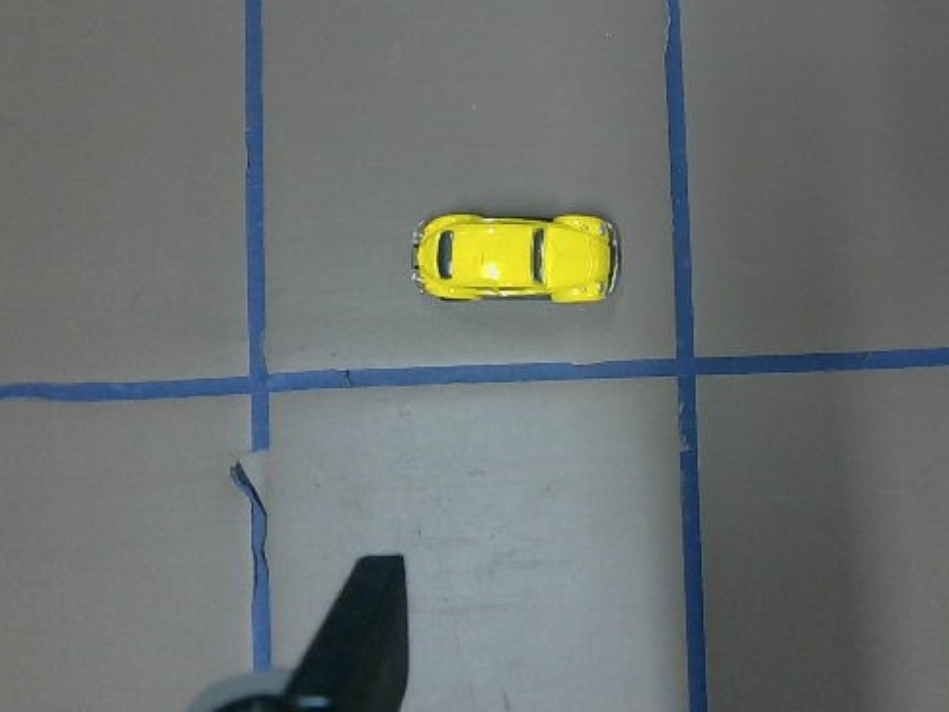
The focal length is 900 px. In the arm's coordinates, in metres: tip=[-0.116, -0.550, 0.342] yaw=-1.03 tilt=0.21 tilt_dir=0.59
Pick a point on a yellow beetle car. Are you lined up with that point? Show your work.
Yellow beetle car: pixel (472, 258)
Going straight down, the gripper lands at: (641, 417)
Error right in the picture ≈ -0.088 m
Error up in the picture ≈ 0.089 m
Picture right, in the arm's axes = (cos(yaw), sin(yaw)) = (cos(-1.03), sin(-1.03)) = (0.515, -0.857)
Picture up, in the arm's axes = (-sin(yaw), cos(yaw)) = (0.857, 0.515)
Move = error right · picture right + error up · picture up = -0.088 · (0.515, -0.857) + 0.089 · (0.857, 0.515) = (0.031, 0.121) m
New position = tip + move = (-0.116, -0.550) + (0.031, 0.121) = (-0.085, -0.429) m
Length of the move = √(0.031² + 0.121²) = 0.125 m
Lined up (within 0.02 m)? 0.125 ≥ 0.02, so no
